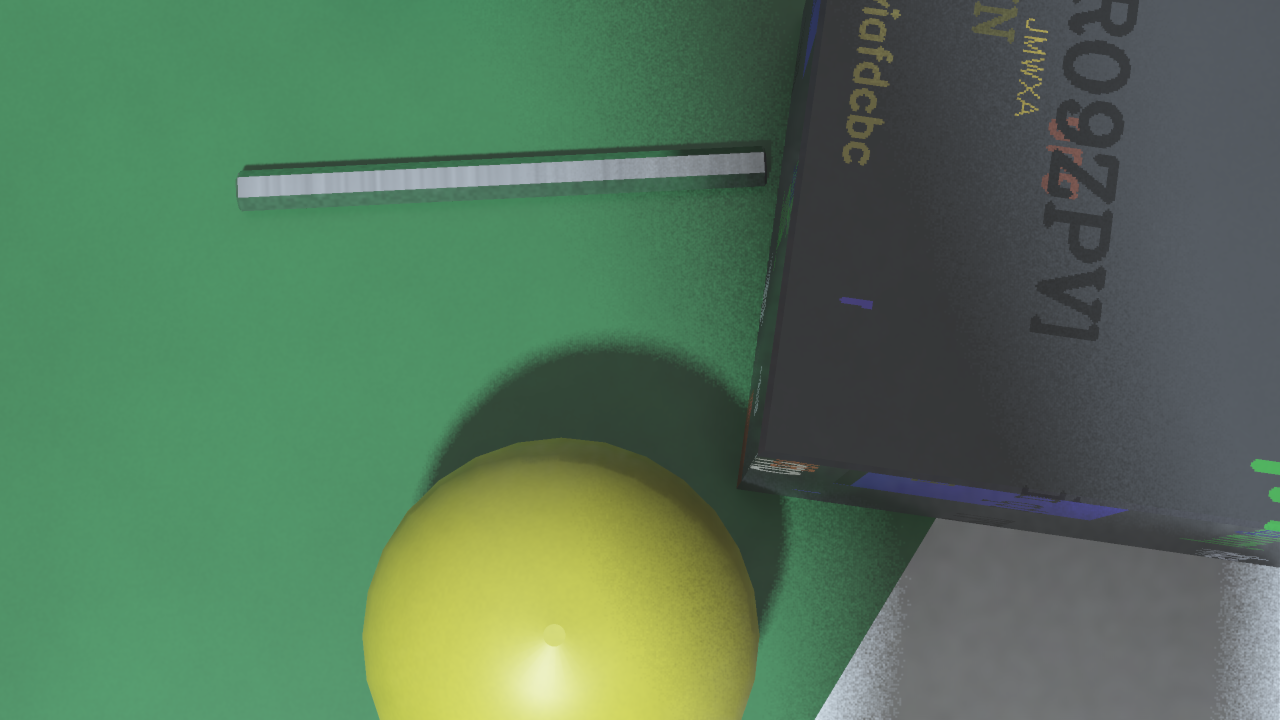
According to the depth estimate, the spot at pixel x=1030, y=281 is 295 mm from the camera.
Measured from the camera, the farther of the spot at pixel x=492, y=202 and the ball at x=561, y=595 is the spot at pixel x=492, y=202.
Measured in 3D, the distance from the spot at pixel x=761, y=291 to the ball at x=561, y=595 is 81 mm.
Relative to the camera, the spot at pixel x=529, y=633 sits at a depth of 299 mm.
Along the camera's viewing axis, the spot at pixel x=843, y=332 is 294 mm out.
